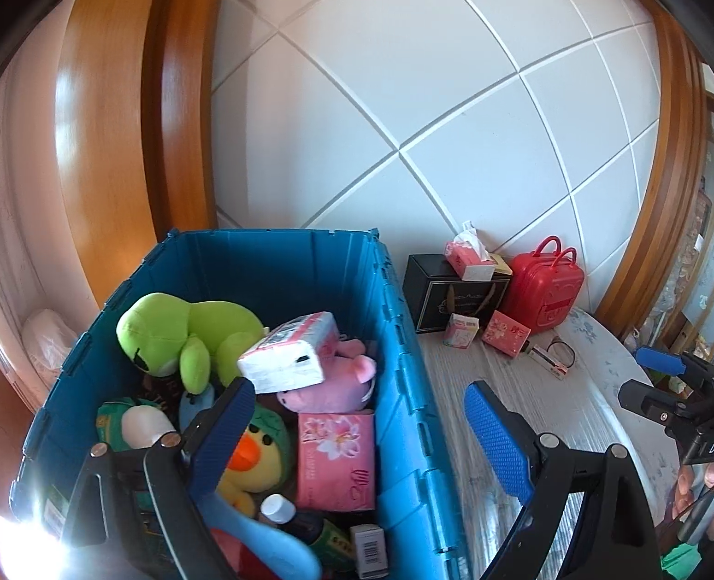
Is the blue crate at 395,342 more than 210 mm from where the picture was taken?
yes
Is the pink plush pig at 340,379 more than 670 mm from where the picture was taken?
no
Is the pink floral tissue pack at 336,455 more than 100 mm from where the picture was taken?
yes
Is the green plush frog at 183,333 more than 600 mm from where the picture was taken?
no
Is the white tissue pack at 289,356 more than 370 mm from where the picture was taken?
no
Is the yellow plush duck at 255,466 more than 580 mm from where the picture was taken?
no
